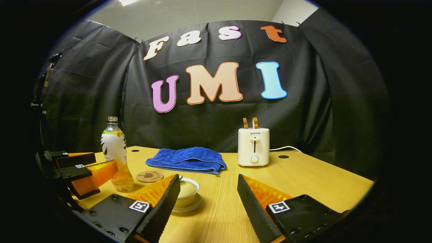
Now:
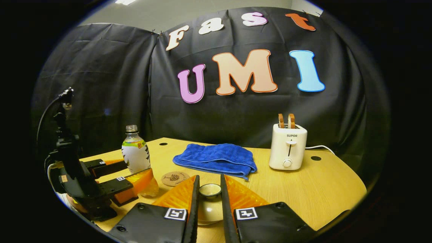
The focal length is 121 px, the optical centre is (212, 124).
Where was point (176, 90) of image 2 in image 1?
[149, 99]
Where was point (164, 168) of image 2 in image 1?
[138, 168]
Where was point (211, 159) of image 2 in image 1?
[182, 159]
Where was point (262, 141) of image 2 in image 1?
[230, 146]
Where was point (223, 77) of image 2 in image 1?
[194, 87]
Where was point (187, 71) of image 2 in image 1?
[161, 81]
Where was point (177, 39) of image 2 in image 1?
[156, 50]
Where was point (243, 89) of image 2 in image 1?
[211, 98]
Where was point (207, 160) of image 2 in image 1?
[179, 161]
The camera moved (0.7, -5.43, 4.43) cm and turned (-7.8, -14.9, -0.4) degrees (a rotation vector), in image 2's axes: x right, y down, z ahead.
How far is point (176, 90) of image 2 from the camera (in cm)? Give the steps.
Same point in image 1: (149, 99)
Lens distortion: too large to triangulate
Depth ≈ 89.9 cm
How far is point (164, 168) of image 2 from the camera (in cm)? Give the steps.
Same point in image 1: (138, 168)
Lens distortion: too large to triangulate
Depth ≈ 42.2 cm
